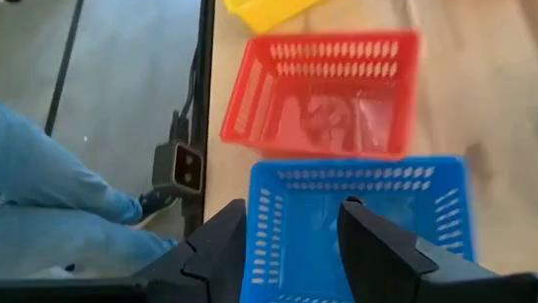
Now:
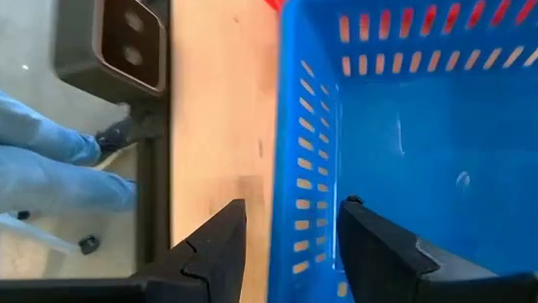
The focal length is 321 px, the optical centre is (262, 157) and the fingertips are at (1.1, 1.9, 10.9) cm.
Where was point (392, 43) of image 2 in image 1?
[309, 178]
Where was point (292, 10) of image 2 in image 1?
[257, 171]
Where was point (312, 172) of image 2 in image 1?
[267, 238]
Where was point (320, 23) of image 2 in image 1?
[271, 173]
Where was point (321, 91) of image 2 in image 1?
[274, 199]
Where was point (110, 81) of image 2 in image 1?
[177, 190]
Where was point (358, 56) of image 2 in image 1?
[295, 183]
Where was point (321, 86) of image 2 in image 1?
[276, 196]
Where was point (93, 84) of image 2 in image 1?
[168, 190]
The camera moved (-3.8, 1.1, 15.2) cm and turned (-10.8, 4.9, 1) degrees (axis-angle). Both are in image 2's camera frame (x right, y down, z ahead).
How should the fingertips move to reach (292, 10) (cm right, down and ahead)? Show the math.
In image 1: (257, 171)
Lens distortion: small
Corrected for the turn = (257, 171) rotated by (10.8, -4.9, -1) degrees = (229, 110)
Shift in y = 110 − 10 = 100 px
Pixels from centre = 110 − 157 = -47 px
Depth = (focal length × move down − pixels from centre × move ahead) ÷ shift = (321 × 1.1 − (-47) × 15.2) ÷ 100 = (353.1 − (-714.4)) ÷ 100 = 1067.5 ÷ 100 = 10.7 cm
Right of the camera = (x − centre x) × depth ÷ focal length = (292 − 262) × 10.7 ÷ 321 = 1.0 cm
Down from the camera = (y − centre y) × depth ÷ focal length = (10 − 157) × 10.7 ÷ 321 = -4.9 cm
Offset = (right, down, depth) − fingertips = (1.0, -4.9, 10.7) − (1.1, 1.9, 10.9) = (-0.1, -6.8, -0.2) cm
Between the fingers? no
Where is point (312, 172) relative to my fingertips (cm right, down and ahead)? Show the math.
In image 1: (267, 238)
Lens distortion: small
Corrected for the turn = (267, 238) rotated by (10.8, -4.9, -1) degrees = (241, 176)
Shift in x = 241 − 312 = -71 px
Pixels from centre = 241 − 262 = -21 px
Depth = (focal length × move right − pixels from centre × move ahead) ÷ shift = (321 × (-3.8) − (-21) × 15.2) ÷ (-71) = (-1219.8 − (-319.2)) ÷ (-71) = -900.6 ÷ (-71) = 12.7 cm
Right of the camera = (x − centre x) × depth ÷ focal length = (312 − 262) × 12.7 ÷ 321 = 2.0 cm
Down from the camera = (y − centre y) × depth ÷ focal length = (172 − 157) × 12.7 ÷ 321 = 0.6 cm
Offset = (right, down, depth) − fingertips = (2.0, 0.6, 12.7) − (1.1, 1.9, 10.9) = (0.9, -1.3, 1.8) cm
Between the fingers? no
